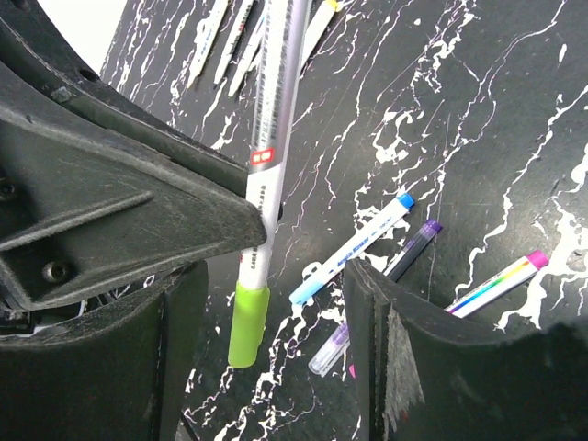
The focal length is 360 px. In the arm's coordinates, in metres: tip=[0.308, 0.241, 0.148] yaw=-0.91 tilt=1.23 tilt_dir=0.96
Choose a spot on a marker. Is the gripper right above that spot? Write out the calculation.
Marker: at (401, 206)
Spot straight below the gripper: (275, 264)
Error right in the image ≈ 0.010 m
Error up in the image ≈ 0.052 m
Image right, in the arm's axes = (cos(yaw), sin(yaw)) = (cos(-0.91), sin(-0.91)) = (0.614, -0.790)
Image up, in the arm's axes = (-sin(yaw), cos(yaw)) = (0.790, 0.614)
Move = error right × image right + error up × image up = 0.010 × (0.614, -0.790) + 0.052 × (0.790, 0.614) = (0.047, 0.024) m
Target = tip + move = (0.308, 0.241) + (0.047, 0.024) = (0.355, 0.265) m
Distance to move = √(0.047² + 0.024²) = 0.053 m
Lined up (within 0.02 m)? 0.053 ≥ 0.02, so no
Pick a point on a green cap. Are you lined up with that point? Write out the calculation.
Green cap: at (252, 302)
Spot straight below the gripper: (275, 264)
Error right in the image ≈ 0.007 m, ignoring height (the point only appears left of the landing spot because of the viewpoint)
Error up in the image ≈ -0.016 m
Image right, in the arm's axes = (cos(yaw), sin(yaw)) = (cos(-0.91), sin(-0.91)) = (0.614, -0.790)
Image up, in the arm's axes = (-sin(yaw), cos(yaw)) = (0.790, 0.614)
Move = error right × image right + error up × image up = 0.007 × (0.614, -0.790) + (-0.016) × (0.790, 0.614) = (-0.008, -0.015) m
Target = tip + move = (0.308, 0.241) + (-0.008, -0.015) = (0.300, 0.226) m
Distance to move = √((-0.008)² + (-0.015)²) = 0.017 m
Lined up (within 0.02 m)? 0.017 < 0.02, so yes
